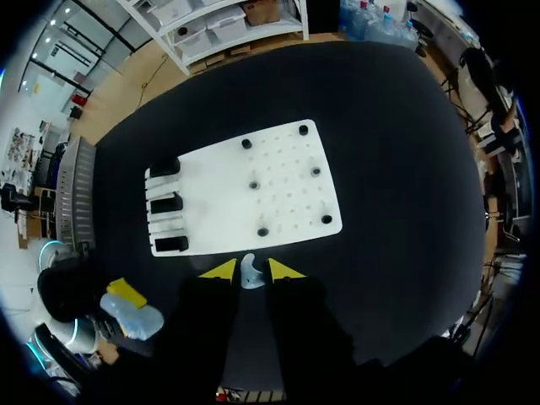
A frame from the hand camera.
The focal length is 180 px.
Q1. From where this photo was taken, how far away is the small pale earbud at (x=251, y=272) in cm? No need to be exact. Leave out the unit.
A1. 10

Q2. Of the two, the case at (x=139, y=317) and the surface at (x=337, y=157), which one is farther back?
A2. surface at (x=337, y=157)

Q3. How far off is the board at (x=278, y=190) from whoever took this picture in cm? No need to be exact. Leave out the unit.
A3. 23

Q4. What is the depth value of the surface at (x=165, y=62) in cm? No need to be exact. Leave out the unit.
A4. 143

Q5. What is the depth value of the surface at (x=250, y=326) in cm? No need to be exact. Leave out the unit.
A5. 22

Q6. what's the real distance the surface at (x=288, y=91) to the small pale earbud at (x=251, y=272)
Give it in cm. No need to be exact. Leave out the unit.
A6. 26

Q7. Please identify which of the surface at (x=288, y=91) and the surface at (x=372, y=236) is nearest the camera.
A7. surface at (x=372, y=236)

